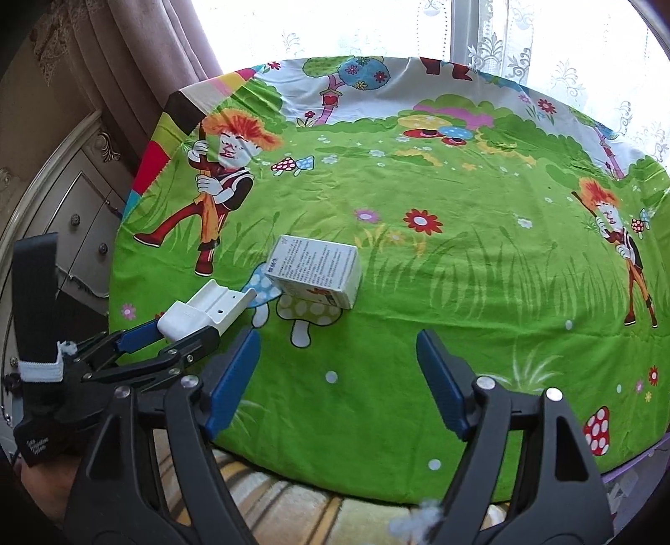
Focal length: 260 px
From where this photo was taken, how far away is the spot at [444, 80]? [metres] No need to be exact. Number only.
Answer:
0.37
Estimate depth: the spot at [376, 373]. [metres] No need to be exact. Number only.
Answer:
0.19
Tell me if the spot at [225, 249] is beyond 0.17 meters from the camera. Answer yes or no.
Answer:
yes
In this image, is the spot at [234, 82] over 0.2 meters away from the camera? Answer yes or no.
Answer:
yes
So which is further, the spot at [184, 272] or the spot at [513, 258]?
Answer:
spot at [184, 272]
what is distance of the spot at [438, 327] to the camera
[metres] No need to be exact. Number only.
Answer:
0.20
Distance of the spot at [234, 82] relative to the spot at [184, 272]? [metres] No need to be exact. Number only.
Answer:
0.33
